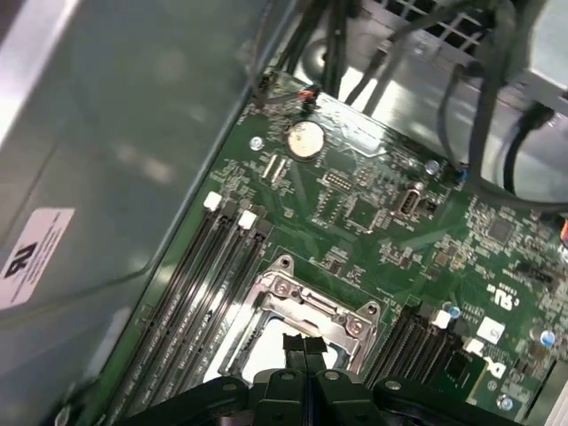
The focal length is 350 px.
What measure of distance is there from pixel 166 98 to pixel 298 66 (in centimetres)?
12.4

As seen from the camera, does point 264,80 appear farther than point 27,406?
Yes

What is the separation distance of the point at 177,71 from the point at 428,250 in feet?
0.532

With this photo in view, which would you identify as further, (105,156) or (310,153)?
(310,153)

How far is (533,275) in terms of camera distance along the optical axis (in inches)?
7.92

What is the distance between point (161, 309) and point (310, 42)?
184 millimetres

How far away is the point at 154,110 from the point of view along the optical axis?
0.373ft

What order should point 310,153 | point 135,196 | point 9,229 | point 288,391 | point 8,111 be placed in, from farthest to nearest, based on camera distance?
point 310,153
point 135,196
point 288,391
point 9,229
point 8,111

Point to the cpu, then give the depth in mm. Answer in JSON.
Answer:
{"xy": [264, 357], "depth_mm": 194}

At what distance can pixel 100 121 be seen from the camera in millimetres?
89

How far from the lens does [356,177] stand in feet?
0.664

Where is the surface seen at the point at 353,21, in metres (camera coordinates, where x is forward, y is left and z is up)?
(0.218, -0.044, 0.122)

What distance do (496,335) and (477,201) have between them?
0.079m

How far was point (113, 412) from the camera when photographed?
0.201m

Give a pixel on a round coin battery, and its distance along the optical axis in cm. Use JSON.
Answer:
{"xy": [305, 138], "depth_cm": 19.6}

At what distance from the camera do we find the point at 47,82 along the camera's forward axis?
0.212ft

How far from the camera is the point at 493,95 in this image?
0.137 metres

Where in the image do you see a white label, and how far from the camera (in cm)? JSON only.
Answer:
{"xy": [31, 245], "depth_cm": 9.0}

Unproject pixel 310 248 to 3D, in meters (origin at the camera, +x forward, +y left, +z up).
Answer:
(0.202, -0.015, -0.018)

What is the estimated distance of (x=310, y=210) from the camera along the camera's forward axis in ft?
0.664
